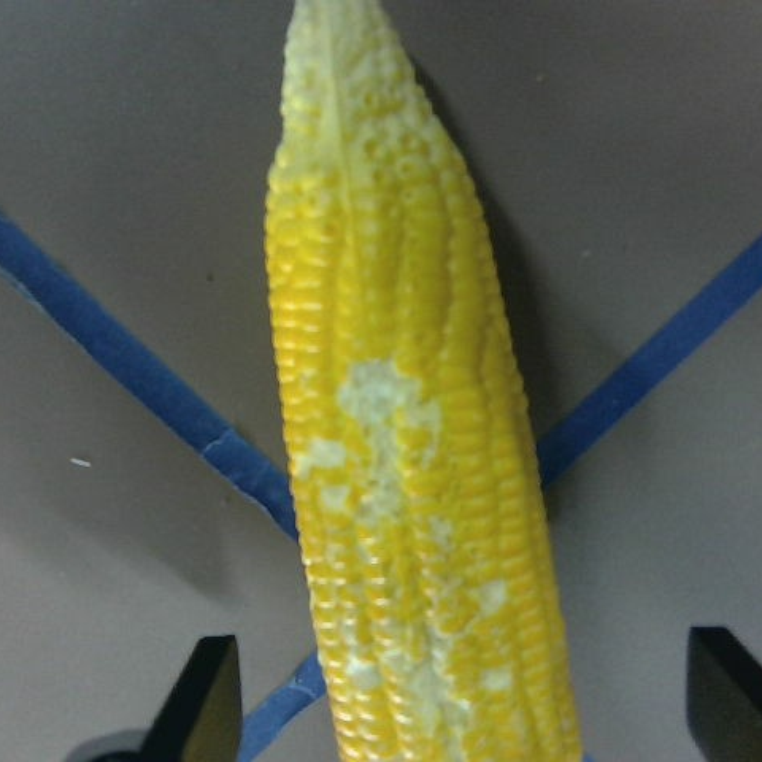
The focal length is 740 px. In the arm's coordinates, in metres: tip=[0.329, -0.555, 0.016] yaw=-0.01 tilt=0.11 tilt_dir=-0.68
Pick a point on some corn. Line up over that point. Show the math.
Corn: at (397, 478)
Where the gripper would land: (458, 647)
Offset right in the image ≈ -0.013 m
Offset up in the image ≈ 0.046 m
Image right, in the arm's axes = (cos(yaw), sin(yaw)) = (cos(-0.01), sin(-0.01)) = (1.000, -0.010)
Image up, in the arm's axes = (-sin(yaw), cos(yaw)) = (0.010, 1.000)
Move = offset right · image right + offset up · image up = -0.013 · (1.000, -0.010) + 0.046 · (0.010, 1.000) = (-0.013, 0.046) m
New position = tip + move = (0.329, -0.555) + (-0.013, 0.046) = (0.316, -0.509) m
Length of the move = √((-0.013)² + 0.046²) = 0.048 m
Lined up to begin with (within 0.02 m)? 0.048 ≥ 0.02, so no
